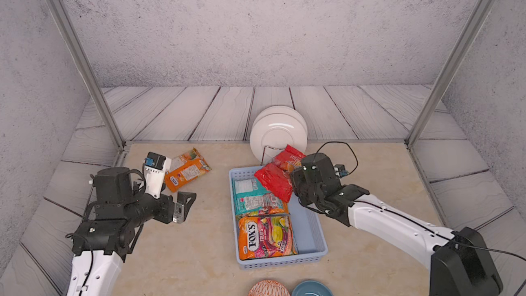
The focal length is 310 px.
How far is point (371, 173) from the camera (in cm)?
113.1
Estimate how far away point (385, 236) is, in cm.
55.8
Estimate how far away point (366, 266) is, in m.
0.904
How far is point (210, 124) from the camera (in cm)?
120.7
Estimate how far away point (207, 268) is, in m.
0.898
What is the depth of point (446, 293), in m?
0.461
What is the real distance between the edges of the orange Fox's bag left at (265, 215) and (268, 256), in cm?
12.4
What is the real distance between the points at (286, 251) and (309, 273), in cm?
10.6
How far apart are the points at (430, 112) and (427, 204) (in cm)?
34.0
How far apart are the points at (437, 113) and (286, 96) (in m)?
0.550
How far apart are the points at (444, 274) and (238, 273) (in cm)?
56.8
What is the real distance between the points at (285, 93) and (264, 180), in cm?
37.4
